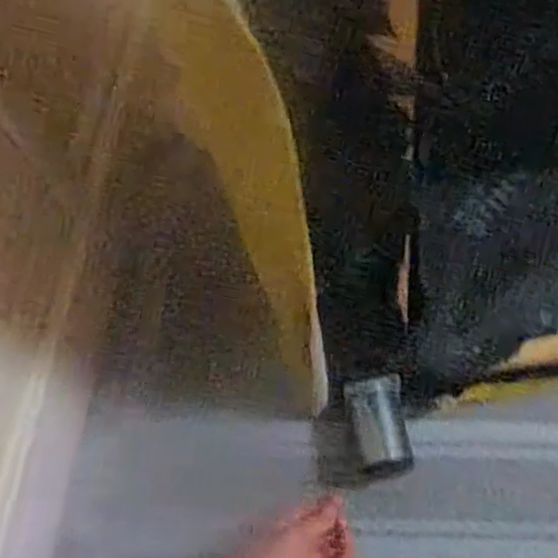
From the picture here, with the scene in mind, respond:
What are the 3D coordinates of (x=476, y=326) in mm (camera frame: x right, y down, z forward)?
(202, 49, 664)

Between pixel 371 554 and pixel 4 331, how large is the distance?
39.5 centimetres

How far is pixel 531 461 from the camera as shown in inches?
25.59

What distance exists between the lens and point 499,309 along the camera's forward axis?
663 millimetres

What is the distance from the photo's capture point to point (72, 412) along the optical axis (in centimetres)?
73.8

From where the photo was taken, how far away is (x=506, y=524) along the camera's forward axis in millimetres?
635

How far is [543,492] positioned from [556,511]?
2.1 cm

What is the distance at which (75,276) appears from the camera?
2.443 feet

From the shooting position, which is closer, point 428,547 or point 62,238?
point 428,547

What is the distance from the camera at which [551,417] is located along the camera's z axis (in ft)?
2.164

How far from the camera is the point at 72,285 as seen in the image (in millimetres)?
740

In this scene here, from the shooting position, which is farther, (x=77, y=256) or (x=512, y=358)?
(x=77, y=256)

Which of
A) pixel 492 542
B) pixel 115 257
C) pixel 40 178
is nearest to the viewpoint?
pixel 492 542

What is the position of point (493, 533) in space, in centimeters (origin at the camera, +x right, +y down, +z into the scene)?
(20.8, 24.7, 63.3)

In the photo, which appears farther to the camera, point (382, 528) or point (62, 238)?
point (62, 238)

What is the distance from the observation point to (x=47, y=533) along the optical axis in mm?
694

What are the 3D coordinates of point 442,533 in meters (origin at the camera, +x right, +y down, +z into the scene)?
(0.160, 0.247, 0.641)

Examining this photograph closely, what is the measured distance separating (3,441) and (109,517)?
0.137 metres

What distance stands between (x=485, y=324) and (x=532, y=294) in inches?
2.25

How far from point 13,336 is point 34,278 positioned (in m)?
0.062

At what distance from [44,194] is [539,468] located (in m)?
0.562

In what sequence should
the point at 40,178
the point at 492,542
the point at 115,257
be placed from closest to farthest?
the point at 492,542 → the point at 40,178 → the point at 115,257

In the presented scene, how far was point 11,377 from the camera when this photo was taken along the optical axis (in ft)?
2.152
